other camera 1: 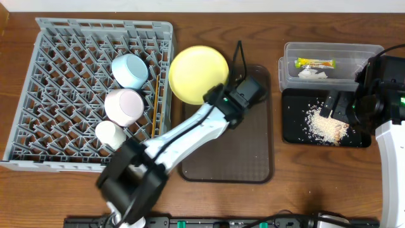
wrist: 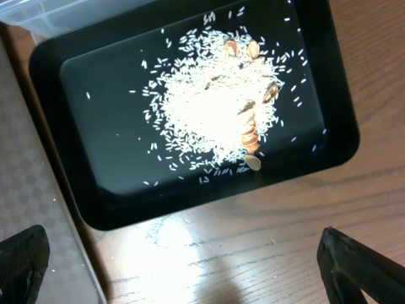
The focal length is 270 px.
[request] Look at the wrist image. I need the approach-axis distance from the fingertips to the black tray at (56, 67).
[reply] About 22.0 centimetres
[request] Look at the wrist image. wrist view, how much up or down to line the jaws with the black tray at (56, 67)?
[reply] 3.2 centimetres up
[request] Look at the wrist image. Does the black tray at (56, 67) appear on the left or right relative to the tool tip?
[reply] Left
